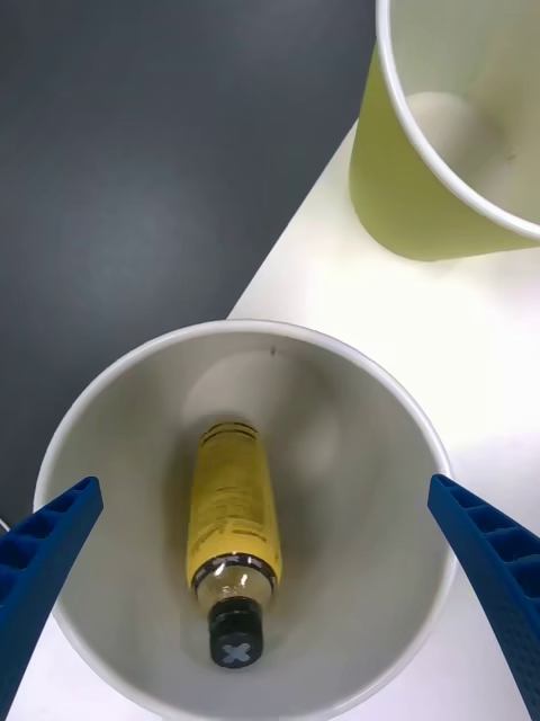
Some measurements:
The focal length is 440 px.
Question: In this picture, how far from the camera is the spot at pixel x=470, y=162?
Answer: 40.2 centimetres

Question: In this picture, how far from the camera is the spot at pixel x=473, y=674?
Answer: 46.0 centimetres

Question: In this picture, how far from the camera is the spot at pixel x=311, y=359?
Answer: 41.9 centimetres

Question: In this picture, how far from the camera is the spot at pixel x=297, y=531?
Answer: 39.2 centimetres

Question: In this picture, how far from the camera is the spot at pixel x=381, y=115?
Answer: 22.9 centimetres

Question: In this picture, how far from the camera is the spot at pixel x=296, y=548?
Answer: 36.7 centimetres

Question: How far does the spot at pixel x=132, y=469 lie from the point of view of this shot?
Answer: 32.1 centimetres

